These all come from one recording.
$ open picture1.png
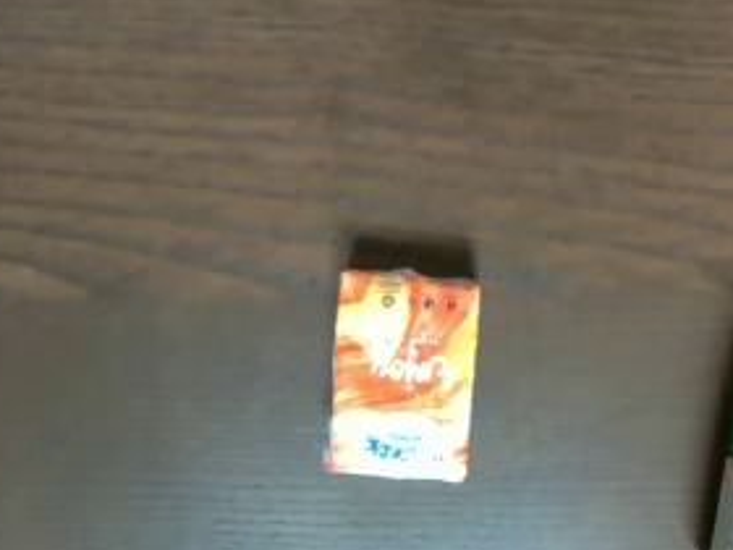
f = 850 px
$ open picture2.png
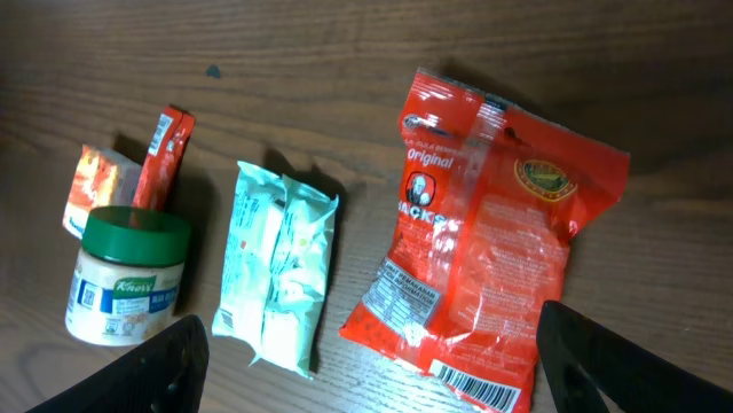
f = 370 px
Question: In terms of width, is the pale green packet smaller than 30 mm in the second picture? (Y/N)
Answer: N.

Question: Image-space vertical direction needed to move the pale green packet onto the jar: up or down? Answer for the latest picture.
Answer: down

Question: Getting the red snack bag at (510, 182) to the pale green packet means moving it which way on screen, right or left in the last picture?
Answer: left

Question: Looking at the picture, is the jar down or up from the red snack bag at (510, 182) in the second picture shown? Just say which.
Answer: down

